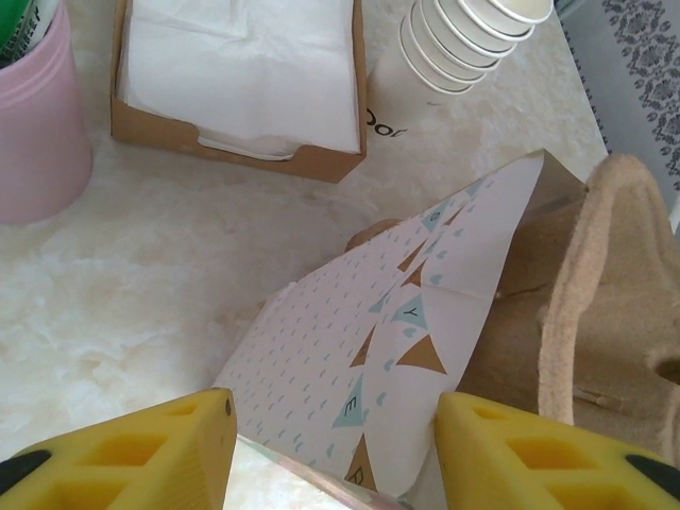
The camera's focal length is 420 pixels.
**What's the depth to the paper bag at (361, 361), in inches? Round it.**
Somewhere near 6 inches.

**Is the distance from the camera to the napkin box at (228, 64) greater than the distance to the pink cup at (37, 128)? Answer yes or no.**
yes

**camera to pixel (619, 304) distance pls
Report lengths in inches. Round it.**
Estimated at 6 inches.

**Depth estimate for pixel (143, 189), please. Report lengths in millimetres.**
The camera is 338 millimetres from pixel (143, 189).

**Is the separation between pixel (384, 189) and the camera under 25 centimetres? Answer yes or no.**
no

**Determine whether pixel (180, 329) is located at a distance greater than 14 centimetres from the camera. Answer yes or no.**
yes

